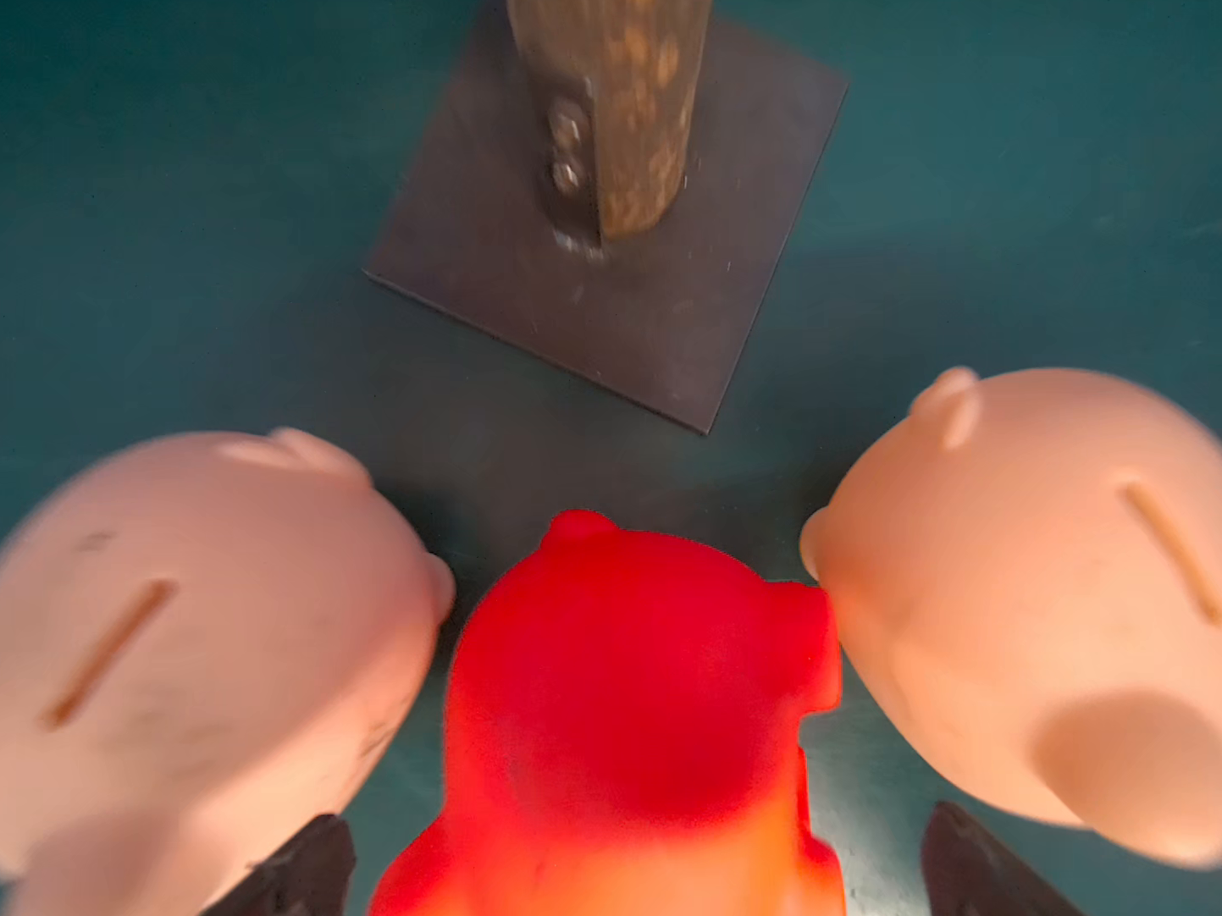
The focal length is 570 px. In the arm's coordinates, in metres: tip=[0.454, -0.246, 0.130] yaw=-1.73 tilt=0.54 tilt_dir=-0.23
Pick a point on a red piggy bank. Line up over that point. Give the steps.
Red piggy bank: pixel (619, 841)
Going straight down, the gripper lands at: (628, 746)
Error right in the image ~ -0.001 m
Error up in the image ~ -0.016 m
Image right, in the arm's axes = (cos(yaw), sin(yaw)) = (cos(-1.73), sin(-1.73)) = (-0.159, -0.987)
Image up, in the arm's axes = (-sin(yaw), cos(yaw)) = (0.987, -0.159)
Move = error right * image right + error up * image up = -0.001 * (-0.159, -0.987) + (-0.016) * (0.987, -0.159) = (-0.016, 0.004) m
Goal = tip + move = (0.454, -0.246) + (-0.016, 0.004) = (0.438, -0.242) m
Distance to move = sqrt((-0.016)**2 + 0.004**2) = 0.016 m
Lined up to begin with (within 0.02 m)? 0.016 < 0.02, so yes
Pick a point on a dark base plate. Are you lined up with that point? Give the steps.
Dark base plate: pixel (642, 316)
Going straight down, the gripper lands at: (628, 746)
Error right in the image ~ 0.009 m
Error up in the image ~ 0.114 m
Image right, in the arm's axes = (cos(yaw), sin(yaw)) = (cos(-1.73), sin(-1.73)) = (-0.159, -0.987)
Image up, in the arm's axes = (-sin(yaw), cos(yaw)) = (0.987, -0.159)
Move = error right * image right + error up * image up = 0.009 * (-0.159, -0.987) + 0.114 * (0.987, -0.159) = (0.111, -0.027) m
Goal = tip + move = (0.454, -0.246) + (0.111, -0.027) = (0.565, -0.273) m
Distance to move = sqrt(0.111**2 + (-0.027)**2) = 0.114 m
Lined up (within 0.02 m)? 0.114 >= 0.02, so no
